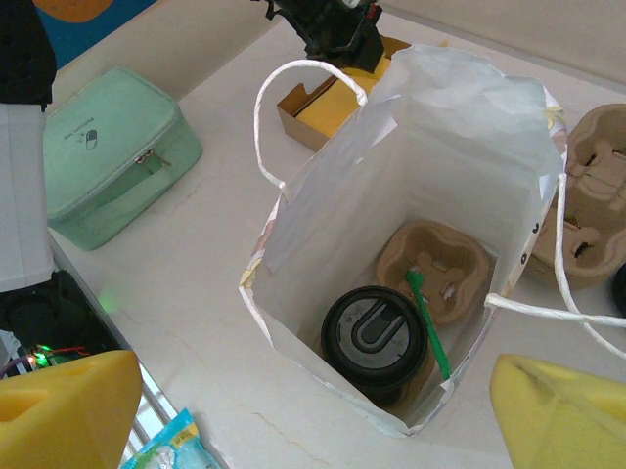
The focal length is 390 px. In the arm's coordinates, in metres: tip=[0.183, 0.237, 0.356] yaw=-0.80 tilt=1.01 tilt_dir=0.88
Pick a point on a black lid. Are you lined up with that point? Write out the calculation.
Black lid: pixel (375, 336)
Where the gripper would land if lowered straight down: (373, 437)
Gap right in the image ≈ 0.012 m
Gap up in the image ≈ 0.068 m
Image right, in the arm's axes = (cos(yaw), sin(yaw)) = (cos(-0.80), sin(-0.80)) = (0.697, -0.717)
Image up, in the arm's axes = (-sin(yaw), cos(yaw)) = (0.717, 0.697)
Move = gap right × image right + gap up × image up = 0.012 × (0.697, -0.717) + 0.068 × (0.717, 0.697) = (0.057, 0.039) m
Goal = tip + move = (0.183, 0.237) + (0.057, 0.039) = (0.240, 0.276) m
Length of the move = √(0.057² + 0.039²) = 0.069 m
Lined up (within 0.02 m)? 0.069 ≥ 0.02, so no
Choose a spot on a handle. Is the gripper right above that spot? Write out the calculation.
Handle: pixel (362, 97)
Where the gripper would land if lowered straight down: (373, 437)
Gap right in the image ≈ 0.018 m (measured in the arm's xy plane; from this camera angle, the point appears left of the landing spot)
Gap up in the image ≈ 0.179 m
Image right, in the arm's axes = (cos(yaw), sin(yaw)) = (cos(-0.80), sin(-0.80)) = (0.697, -0.717)
Image up, in the arm's axes = (-sin(yaw), cos(yaw)) = (0.717, 0.697)
Move = gap right × image right + gap up × image up = 0.018 × (0.697, -0.717) + 0.179 × (0.717, 0.697) = (0.141, 0.112) m
Goal = tip + move = (0.183, 0.237) + (0.141, 0.112) = (0.324, 0.349) m
Length of the move = √(0.141² + 0.112²) = 0.180 m
Lined up (within 0.02 m)? 0.180 ≥ 0.02, so no
